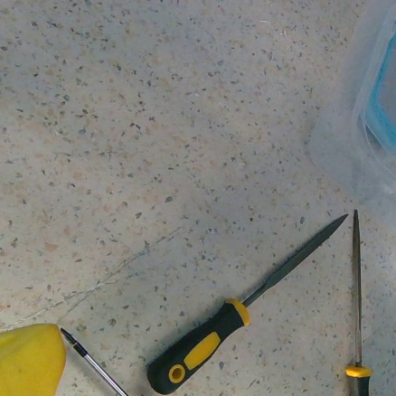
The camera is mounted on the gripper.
<question>Does the robot need to move its hand up or down, as its camera sees things, to point at the black-and-yellow screwdriver @ (x=201, y=348)? Tell me briefly.</question>
<answer>Down, in its own frame.</answer>
<question>Is the black-and-yellow screwdriver @ (x=201, y=348) to the gripper's left or to its right? Tell me briefly.</question>
<answer>Left.</answer>
<question>Approach-axis distance from fingertips to the black-and-yellow screwdriver @ (x=201, y=348), please. Report lengths in centimeters. Tell me briefly.</question>
<answer>The black-and-yellow screwdriver @ (x=201, y=348) is 5.9 cm ahead.</answer>
